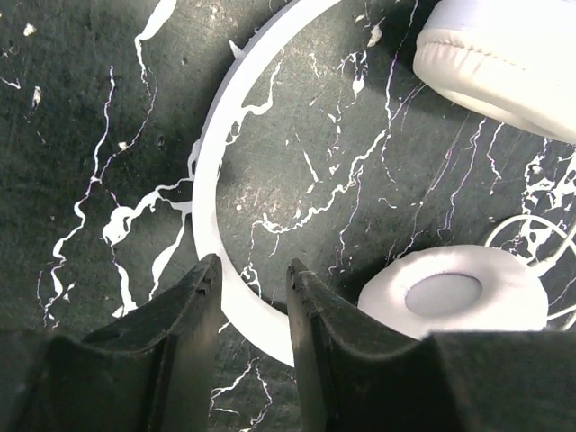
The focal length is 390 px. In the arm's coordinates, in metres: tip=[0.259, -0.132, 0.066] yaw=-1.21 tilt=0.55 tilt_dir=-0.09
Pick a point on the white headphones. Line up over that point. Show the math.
White headphones: at (502, 283)
Going straight down, the gripper lands at: (227, 217)
Gap right in the image ≈ 0.126 m
Gap up in the image ≈ -0.026 m
Image right, in the arm's axes = (cos(yaw), sin(yaw)) = (cos(-1.21), sin(-1.21)) = (0.353, -0.936)
Image up, in the arm's axes = (-sin(yaw), cos(yaw)) = (0.936, 0.353)
Move = gap right × image right + gap up × image up = 0.126 × (0.353, -0.936) + (-0.026) × (0.936, 0.353) = (0.020, -0.127) m
Target = tip + move = (0.259, -0.132) + (0.020, -0.127) = (0.279, -0.259) m
Distance to move = √(0.020² + (-0.127)²) = 0.129 m
Lined up already (within 0.02 m)? 0.129 ≥ 0.02, so no
